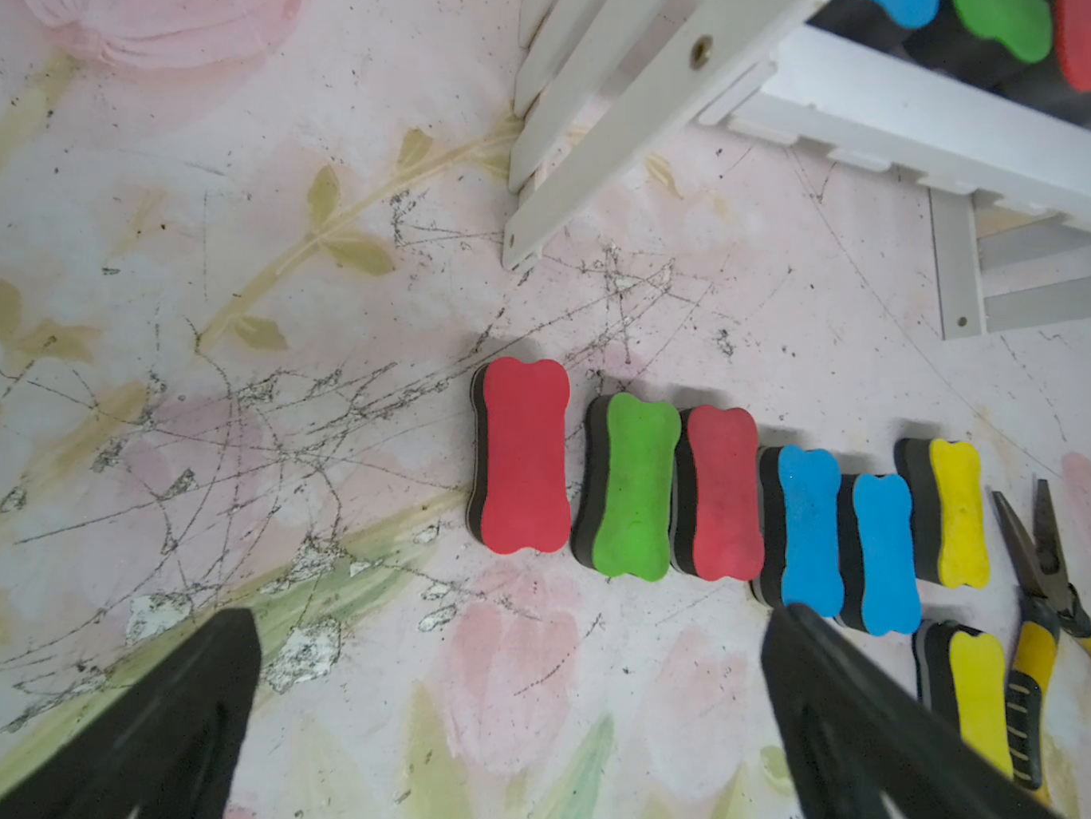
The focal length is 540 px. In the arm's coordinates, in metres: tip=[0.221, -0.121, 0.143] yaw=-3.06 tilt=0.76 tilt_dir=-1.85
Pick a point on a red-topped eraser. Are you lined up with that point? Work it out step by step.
Red-topped eraser: pixel (518, 507)
Where the gripper would land if lowered straight down: (409, 543)
Offset right in the image ≈ 0.039 m
Offset up in the image ≈ 0.014 m
Image right, in the arm's axes = (cos(yaw), sin(yaw)) = (cos(-3.06), sin(-3.06)) = (-0.997, -0.082)
Image up, in the arm's axes = (-sin(yaw), cos(yaw)) = (0.082, -0.997)
Move = offset right · image right + offset up · image up = 0.039 · (-0.997, -0.082) + 0.014 · (0.082, -0.997) = (-0.038, -0.017) m
Target = tip + move = (0.221, -0.121) + (-0.038, -0.017) = (0.183, -0.138) m
Length of the move = √((-0.038)² + (-0.017)²) = 0.042 m
Lined up (within 0.02 m)? 0.042 ≥ 0.02, so no
